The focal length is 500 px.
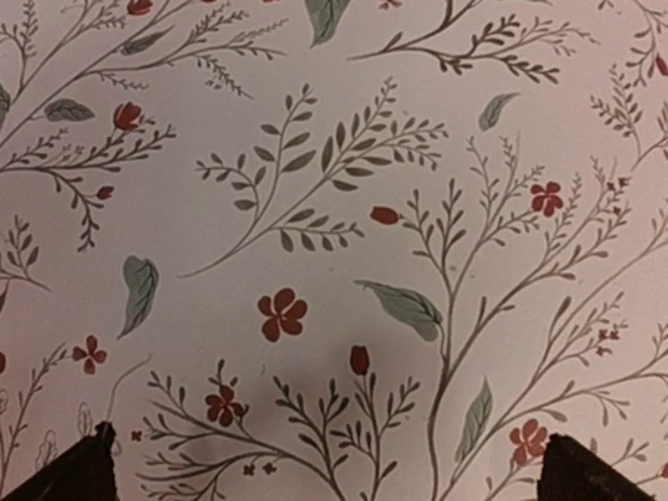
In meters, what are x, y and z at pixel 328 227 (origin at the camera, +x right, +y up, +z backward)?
(-0.002, 0.008, -0.169)

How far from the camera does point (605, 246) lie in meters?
0.172

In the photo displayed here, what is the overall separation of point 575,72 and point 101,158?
0.194m

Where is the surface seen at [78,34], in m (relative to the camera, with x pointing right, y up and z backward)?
(-0.108, 0.089, -0.179)

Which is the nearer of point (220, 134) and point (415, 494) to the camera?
point (415, 494)

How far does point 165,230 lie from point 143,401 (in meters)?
0.059

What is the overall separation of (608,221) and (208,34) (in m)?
0.172

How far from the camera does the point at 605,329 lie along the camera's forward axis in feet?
0.546

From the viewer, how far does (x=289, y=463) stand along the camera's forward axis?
153 millimetres

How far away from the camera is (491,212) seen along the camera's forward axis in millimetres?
173

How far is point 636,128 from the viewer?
183 millimetres

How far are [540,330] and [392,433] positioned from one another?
0.062 metres

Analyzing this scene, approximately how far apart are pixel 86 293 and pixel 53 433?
0.052 metres

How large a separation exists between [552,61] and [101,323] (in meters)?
0.202

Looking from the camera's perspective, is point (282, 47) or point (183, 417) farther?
point (282, 47)

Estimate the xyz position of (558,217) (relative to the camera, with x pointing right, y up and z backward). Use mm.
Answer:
(83, 11, -174)

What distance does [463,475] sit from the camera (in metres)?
0.155

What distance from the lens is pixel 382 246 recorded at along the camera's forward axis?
0.168 metres

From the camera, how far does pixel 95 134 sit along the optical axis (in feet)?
0.560

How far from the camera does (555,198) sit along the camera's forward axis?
0.175 metres

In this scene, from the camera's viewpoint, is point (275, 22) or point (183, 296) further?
point (275, 22)
